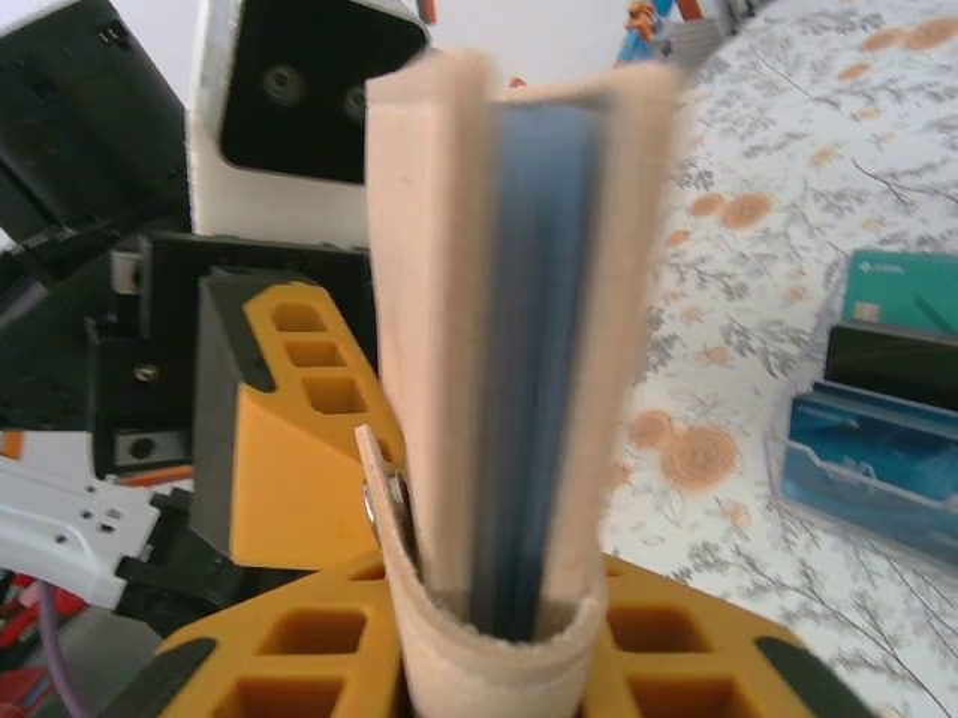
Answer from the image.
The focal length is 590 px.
Would the hand remain short of the teal credit card seen at (903, 289) following a 10 cm forward move along its axis? Yes or no?
Answer: yes
Do you need to move left to be aligned with the teal credit card seen at (903, 289)? Yes or no?
Answer: no
